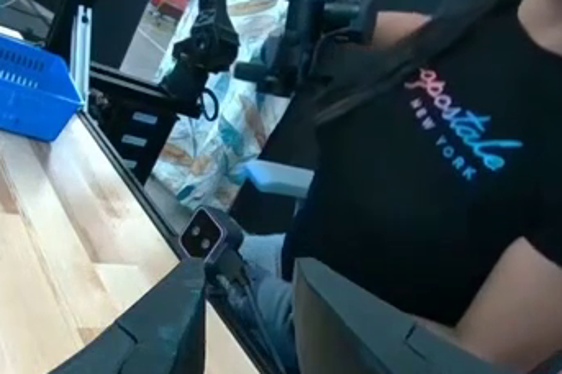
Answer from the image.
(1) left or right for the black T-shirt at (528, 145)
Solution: Right
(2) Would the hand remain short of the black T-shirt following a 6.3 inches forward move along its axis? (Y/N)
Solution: Y
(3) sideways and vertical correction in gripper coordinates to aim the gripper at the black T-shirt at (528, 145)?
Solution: Right: 9.9 inches; down: 2.2 inches
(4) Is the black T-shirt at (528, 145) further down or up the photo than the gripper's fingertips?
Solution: Up
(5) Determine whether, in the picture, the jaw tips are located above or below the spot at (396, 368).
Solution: Above
